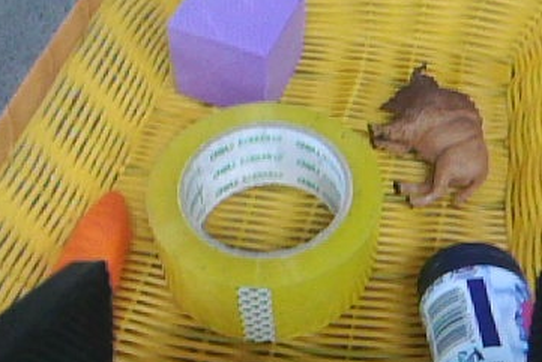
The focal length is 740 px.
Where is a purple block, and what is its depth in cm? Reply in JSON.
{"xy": [236, 27], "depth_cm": 40.7}
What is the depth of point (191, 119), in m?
0.44
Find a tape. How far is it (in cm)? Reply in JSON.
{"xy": [287, 292], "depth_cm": 31.6}
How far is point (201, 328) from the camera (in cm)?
35.5
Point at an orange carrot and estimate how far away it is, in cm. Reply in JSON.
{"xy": [99, 238], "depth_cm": 35.6}
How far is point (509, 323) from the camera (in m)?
0.29
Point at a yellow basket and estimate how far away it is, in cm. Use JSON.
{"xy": [503, 24], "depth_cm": 47.1}
